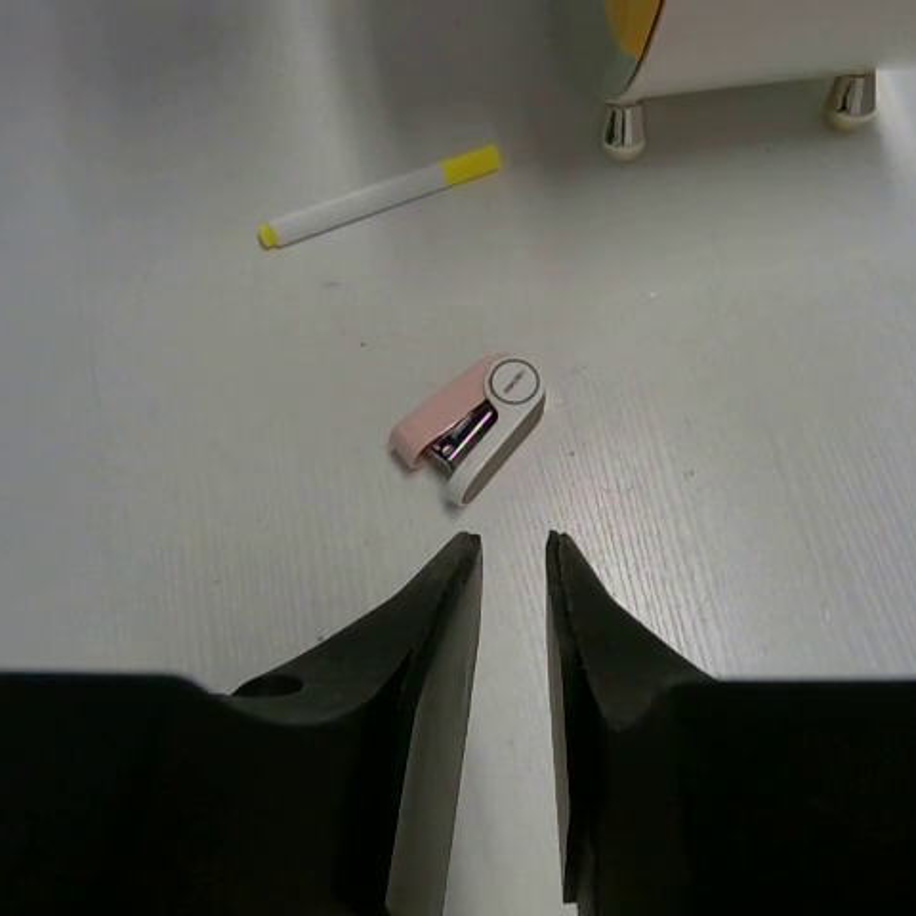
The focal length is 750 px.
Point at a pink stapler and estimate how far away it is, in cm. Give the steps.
Position in the image: (470, 428)
Edge pixels: (434, 463), (522, 360)
Apparent size = sqrt((522 - 434)^2 + (463 - 360)^2) = 135 px
Physical size ≈ 5.7 cm
Depth = focal length * physical size / apparent size = 750 * 5.7 / 135 = 31.7 cm
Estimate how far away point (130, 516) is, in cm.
31.4
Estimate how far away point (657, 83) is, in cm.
30.9
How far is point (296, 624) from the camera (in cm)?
30.5
